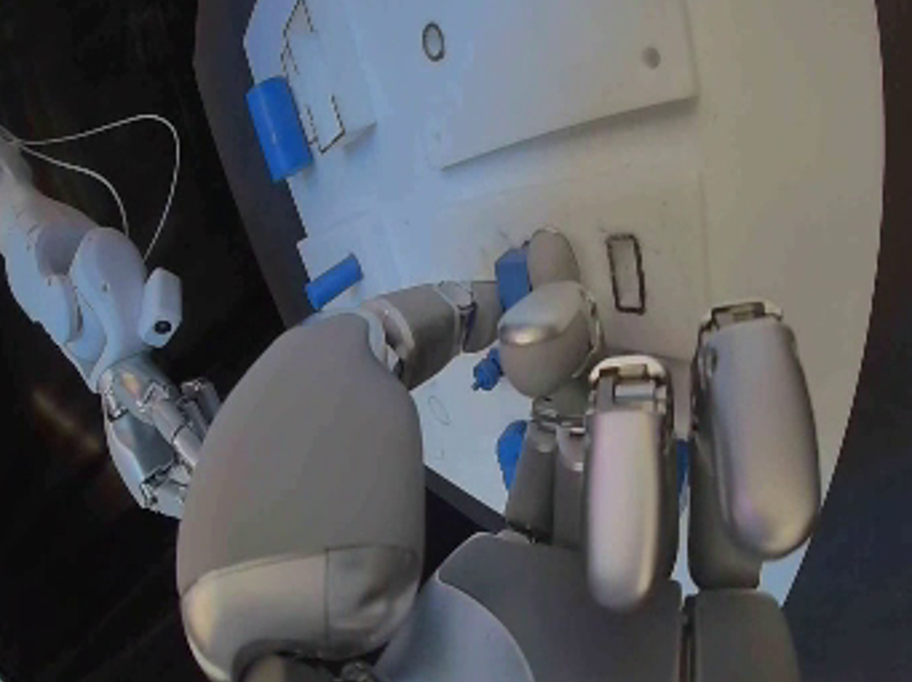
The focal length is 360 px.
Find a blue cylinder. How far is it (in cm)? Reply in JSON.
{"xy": [271, 108], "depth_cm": 20.5}
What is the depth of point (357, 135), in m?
0.179
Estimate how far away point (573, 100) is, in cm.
10.0
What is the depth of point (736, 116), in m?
0.077
